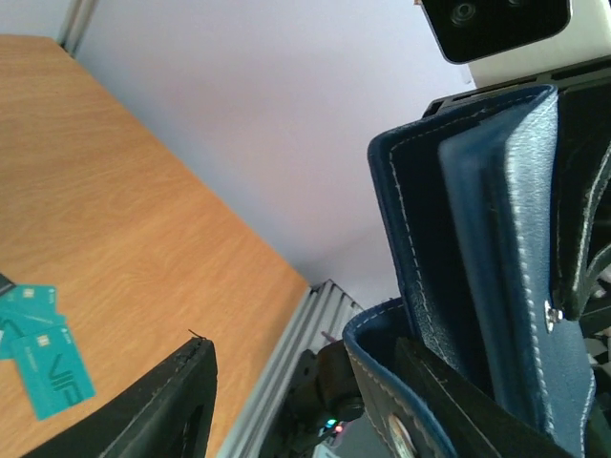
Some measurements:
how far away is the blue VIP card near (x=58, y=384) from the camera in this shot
About 0.37 meters.
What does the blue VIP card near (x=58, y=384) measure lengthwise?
About 0.08 meters.
